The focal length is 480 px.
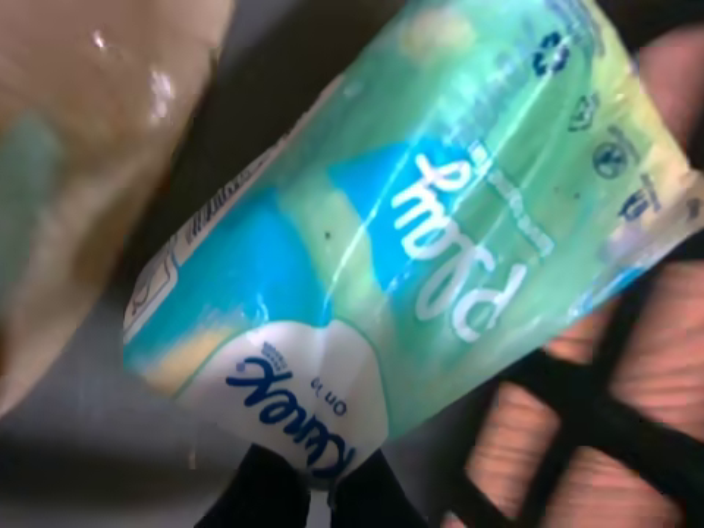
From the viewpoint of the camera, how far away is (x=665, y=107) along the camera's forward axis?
0.289ft

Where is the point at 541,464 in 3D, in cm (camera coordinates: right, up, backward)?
(3.7, -4.0, -9.8)

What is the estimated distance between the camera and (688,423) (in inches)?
3.00

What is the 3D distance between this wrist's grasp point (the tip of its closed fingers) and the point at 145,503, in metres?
0.052

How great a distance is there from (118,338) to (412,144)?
0.247 feet

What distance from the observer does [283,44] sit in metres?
0.092

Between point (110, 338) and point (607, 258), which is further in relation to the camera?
point (110, 338)

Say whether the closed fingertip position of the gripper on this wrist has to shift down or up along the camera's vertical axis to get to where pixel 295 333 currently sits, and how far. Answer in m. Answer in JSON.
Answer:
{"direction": "up", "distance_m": 0.024}

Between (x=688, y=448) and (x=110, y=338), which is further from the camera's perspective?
(x=110, y=338)

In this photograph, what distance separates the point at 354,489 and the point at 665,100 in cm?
8.4

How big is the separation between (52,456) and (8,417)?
0.014 m

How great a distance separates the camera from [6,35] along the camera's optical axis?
0.068 meters

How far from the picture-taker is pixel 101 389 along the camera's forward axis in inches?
3.99

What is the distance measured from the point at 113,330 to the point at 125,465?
0.115 feet

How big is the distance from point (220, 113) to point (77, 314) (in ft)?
0.166

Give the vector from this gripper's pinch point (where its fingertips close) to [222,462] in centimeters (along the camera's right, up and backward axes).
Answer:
(-2.3, -1.5, -2.0)

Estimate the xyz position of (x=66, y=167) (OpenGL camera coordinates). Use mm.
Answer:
(-49, 17, -78)

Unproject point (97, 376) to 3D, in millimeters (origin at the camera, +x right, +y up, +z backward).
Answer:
(-56, -25, -100)

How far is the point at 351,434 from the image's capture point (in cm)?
7.1

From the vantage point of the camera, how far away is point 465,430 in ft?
0.389

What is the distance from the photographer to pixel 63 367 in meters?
0.098

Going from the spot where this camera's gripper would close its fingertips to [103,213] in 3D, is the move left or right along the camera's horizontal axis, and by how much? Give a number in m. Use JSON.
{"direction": "left", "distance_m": 0.038}

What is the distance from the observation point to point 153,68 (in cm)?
8.2

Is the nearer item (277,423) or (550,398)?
(277,423)

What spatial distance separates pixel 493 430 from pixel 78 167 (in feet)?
0.333
